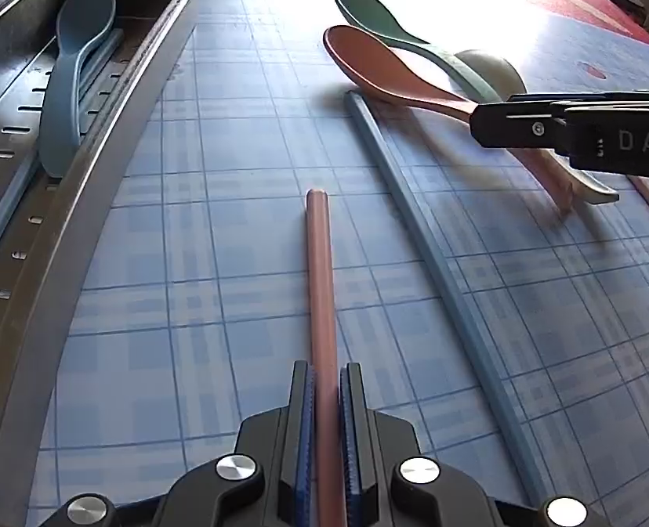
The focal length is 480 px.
**depth of the point at 161,453
Answer in centimetres. Leave out the unit.**
11.2

**depth of the point at 96,293
Answer in centimetres. Leave out the unit.**
13.7

**depth of the point at 538,129
Answer in centimetres. Leave out the unit.**
16.4

**depth of the point at 621,222
Answer in centimetres. Leave out the unit.**
21.4

**depth of the point at 222,54
Answer in centimetres. Leave out the unit.**
23.5

**depth of the point at 397,510
Answer in centimetres. Leave out the unit.**
7.5

**Estimate the real-world distance between the point at 397,510 and the point at 96,293. Answer in centimetres. Leave out the unit.**
10.8

